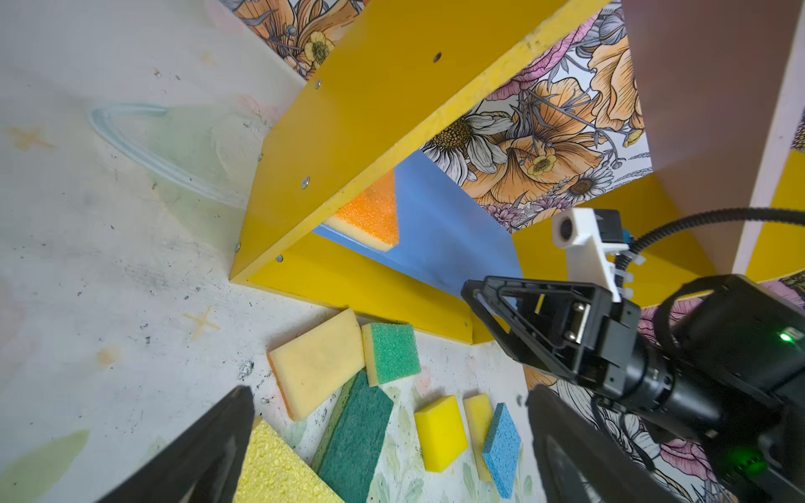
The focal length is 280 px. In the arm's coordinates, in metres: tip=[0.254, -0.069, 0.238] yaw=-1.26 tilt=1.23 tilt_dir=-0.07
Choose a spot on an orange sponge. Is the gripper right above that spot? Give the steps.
Orange sponge: at (364, 221)
Going straight down, the gripper lands at: (179, 433)
Gap right in the image ≈ 0.039 m
Gap up in the image ≈ 0.131 m
Image right, in the arm's axes = (cos(yaw), sin(yaw)) = (cos(-1.26), sin(-1.26)) = (0.306, -0.952)
Image up, in the arm's axes = (-sin(yaw), cos(yaw)) = (0.952, 0.306)
Move = gap right × image right + gap up × image up = 0.039 × (0.306, -0.952) + 0.131 × (0.952, 0.306) = (0.137, 0.003) m
New position = tip + move = (0.254, -0.069) + (0.137, 0.003) = (0.391, -0.066) m
Distance to move = √(0.137² + 0.003²) = 0.137 m
Lined up (within 0.02 m)? 0.137 ≥ 0.02, so no
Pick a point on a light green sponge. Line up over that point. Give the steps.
Light green sponge: at (390, 343)
Going straight down, the gripper lands at: (179, 433)
Gap right in the image ≈ 0.205 m
Gap up in the image ≈ 0.101 m
Image right, in the arm's axes = (cos(yaw), sin(yaw)) = (cos(-1.26), sin(-1.26)) = (0.306, -0.952)
Image up, in the arm's axes = (-sin(yaw), cos(yaw)) = (0.952, 0.306)
Move = gap right × image right + gap up × image up = 0.205 × (0.306, -0.952) + 0.101 × (0.952, 0.306) = (0.159, -0.164) m
New position = tip + move = (0.254, -0.069) + (0.159, -0.164) = (0.413, -0.233) m
Distance to move = √(0.159² + (-0.164)²) = 0.228 m
Lined up before the move (within 0.02 m)? 0.228 ≥ 0.02, so no
